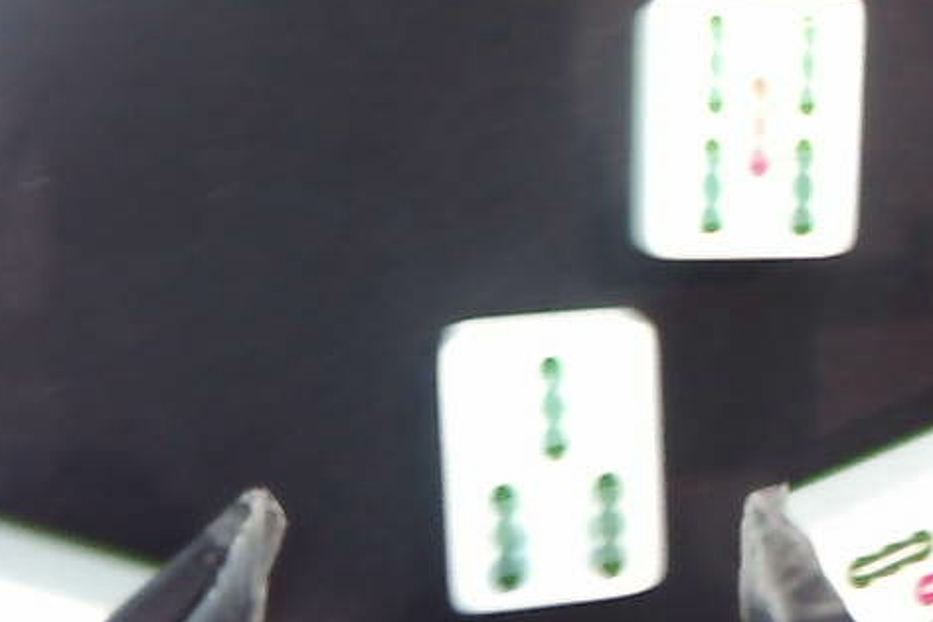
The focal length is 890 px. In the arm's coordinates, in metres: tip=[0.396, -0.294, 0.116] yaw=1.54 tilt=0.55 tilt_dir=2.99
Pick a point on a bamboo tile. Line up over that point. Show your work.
Bamboo tile: at (554, 457)
Where the gripper would land: (507, 433)
Offset right in the picture ≈ 0.008 m
Offset up in the picture ≈ -0.005 m
Picture right, in the arm's axes = (cos(yaw), sin(yaw)) = (cos(1.54), sin(1.54)) = (0.031, 1.000)
Picture up, in the arm's axes = (-sin(yaw), cos(yaw)) = (-1.000, 0.031)
Move = offset right · picture right + offset up · picture up = 0.008 · (0.031, 1.000) + (-0.005) · (-1.000, 0.031) = (0.005, 0.008) m
New position = tip + move = (0.396, -0.294) + (0.005, 0.008) = (0.401, -0.286) m
Distance to move = √(0.005² + 0.008²) = 0.009 m
Lined up before the move (within 0.02 m)? 0.009 < 0.02, so yes
